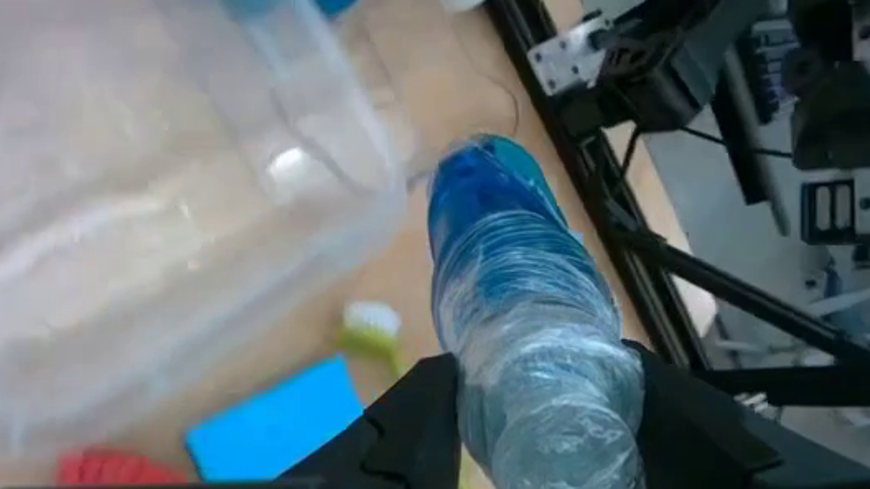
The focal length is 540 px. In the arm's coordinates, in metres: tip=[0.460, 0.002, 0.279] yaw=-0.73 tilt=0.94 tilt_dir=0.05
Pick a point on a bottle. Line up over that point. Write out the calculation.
Bottle: at (528, 315)
Spot straight below the gripper: (161, 393)
Error right in the image ≈ -0.014 m (measured in the arm's xy plane; from this camera angle, the point appears right of the landing spot)
Error up in the image ≈ 0.006 m
Image right, in the arm's axes = (cos(yaw), sin(yaw)) = (cos(-0.73), sin(-0.73)) = (0.745, -0.667)
Image up, in the arm's axes = (-sin(yaw), cos(yaw)) = (0.667, 0.745)
Move = error right * image right + error up * image up = -0.014 * (0.745, -0.667) + 0.006 * (0.667, 0.745) = (-0.006, 0.014) m
Goal = tip + move = (0.460, 0.002) + (-0.006, 0.014) = (0.454, 0.016) m
Length of the move = sqrt((-0.006)^2 + 0.014^2) = 0.015 m
Already lined up (within 0.02 m)? 0.015 < 0.02, so yes
